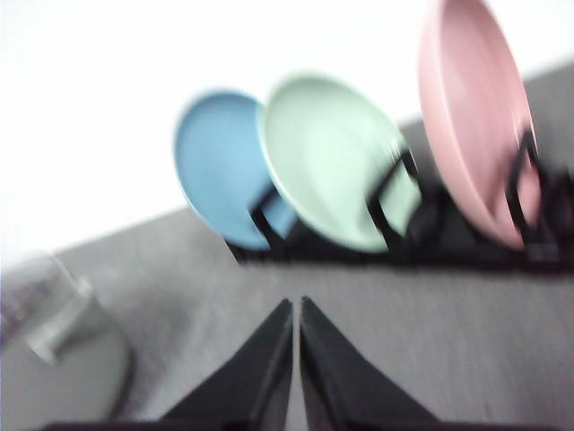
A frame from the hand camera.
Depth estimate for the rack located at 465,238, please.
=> ~13.9 inches.
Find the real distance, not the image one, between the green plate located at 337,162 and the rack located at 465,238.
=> ~6.3 inches.
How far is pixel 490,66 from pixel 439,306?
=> ~8.7 inches.
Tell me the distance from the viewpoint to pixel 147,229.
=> ~31.1 inches.
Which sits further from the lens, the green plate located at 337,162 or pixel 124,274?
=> Pixel 124,274.
